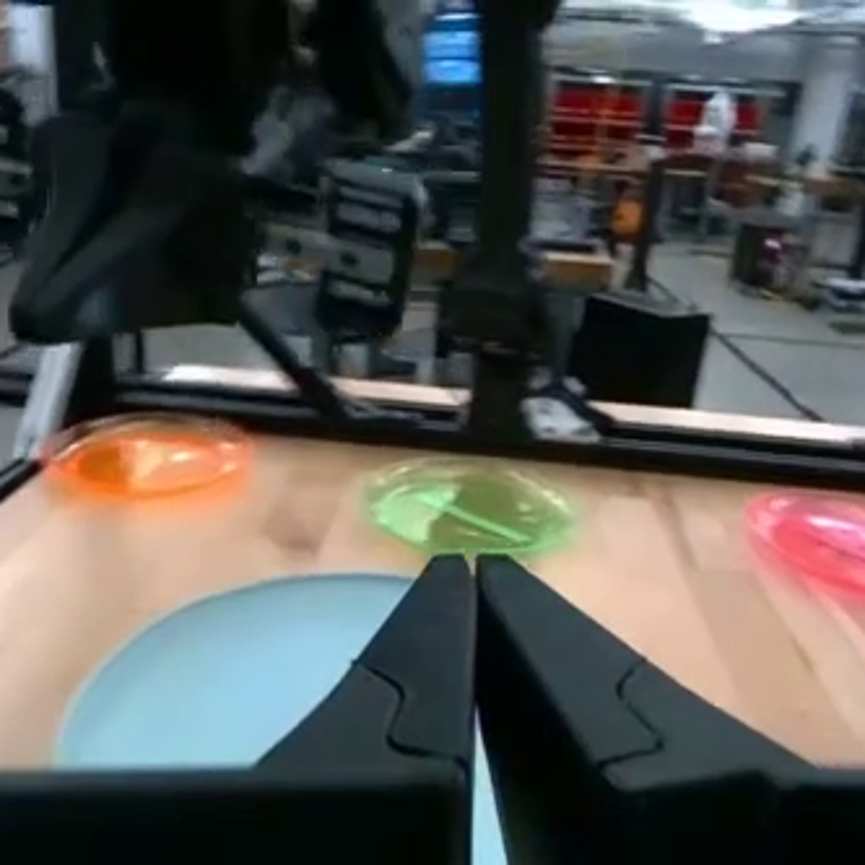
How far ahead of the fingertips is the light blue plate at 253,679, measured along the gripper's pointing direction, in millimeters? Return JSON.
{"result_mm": 247}
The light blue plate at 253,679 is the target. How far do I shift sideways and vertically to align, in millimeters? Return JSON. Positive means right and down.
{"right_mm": -72, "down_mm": 180}
